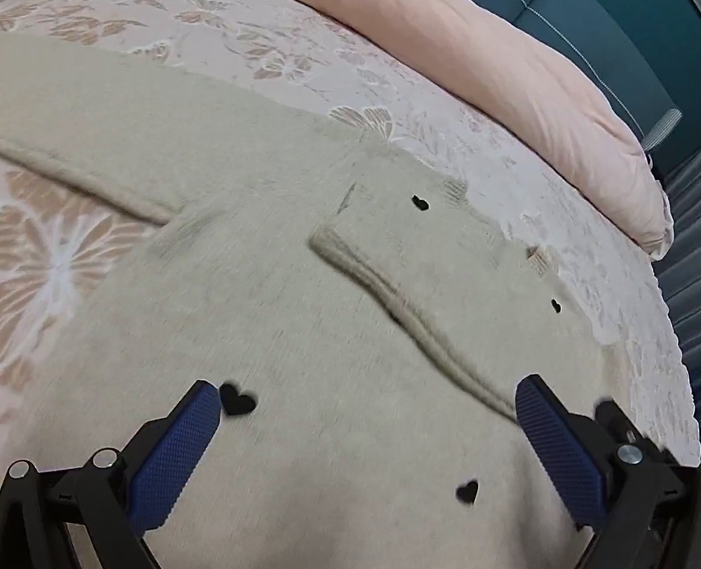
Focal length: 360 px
> What's the camera's distance to the sleeve seen at (x=72, y=127) in meters?
0.190
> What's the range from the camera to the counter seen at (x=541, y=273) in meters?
Not in view
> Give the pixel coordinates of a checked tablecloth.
No checked tablecloth in this image
> Where in the image can you see the sweater?
(x=308, y=363)
